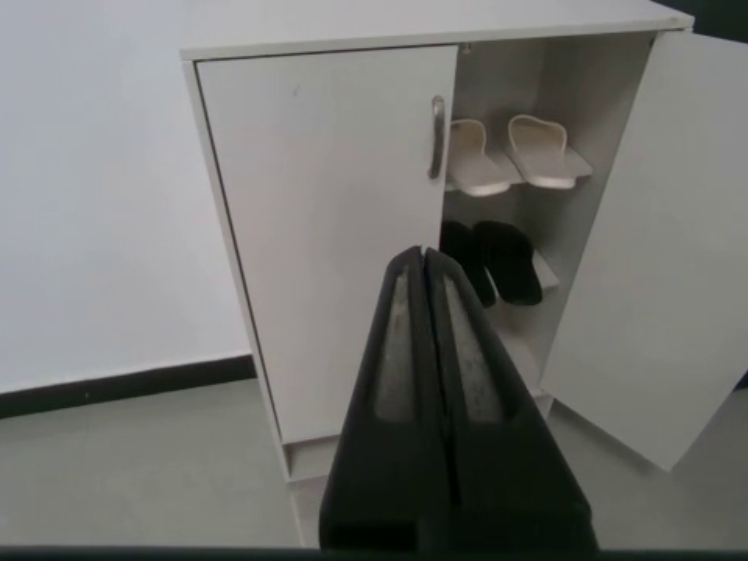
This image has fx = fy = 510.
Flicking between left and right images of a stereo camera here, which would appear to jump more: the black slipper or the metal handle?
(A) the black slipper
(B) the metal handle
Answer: (B) the metal handle
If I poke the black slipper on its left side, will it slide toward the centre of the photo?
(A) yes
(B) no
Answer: (B) no
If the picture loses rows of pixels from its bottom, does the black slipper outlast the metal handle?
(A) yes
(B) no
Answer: (B) no
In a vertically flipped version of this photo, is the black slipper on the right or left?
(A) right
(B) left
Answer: (A) right
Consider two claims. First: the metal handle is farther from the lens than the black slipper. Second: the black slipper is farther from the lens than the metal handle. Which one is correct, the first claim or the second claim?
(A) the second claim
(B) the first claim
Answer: (A) the second claim
